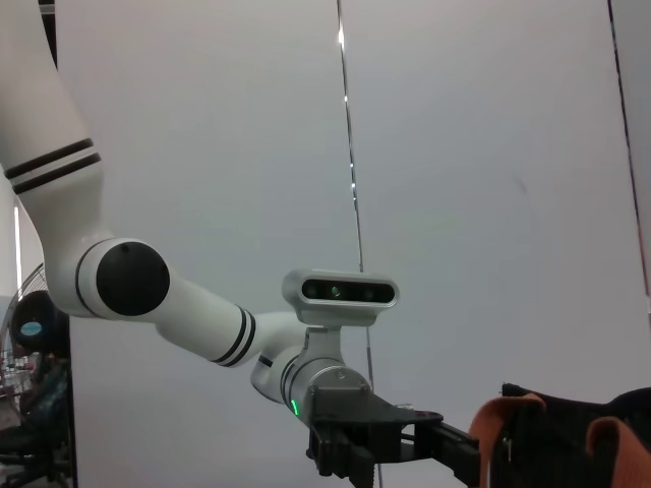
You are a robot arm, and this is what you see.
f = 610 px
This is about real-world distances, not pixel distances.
* **pixel 180,216 → pixel 297,27 length:** 12.4 inches
* **viewer distance to pixel 392,272:** 34.5 inches
* **pixel 466,40 depth (from camera):** 35.3 inches
* **pixel 185,441–pixel 371,22 distance:** 25.2 inches
* **camera-to-pixel 180,216 distance:** 33.8 inches
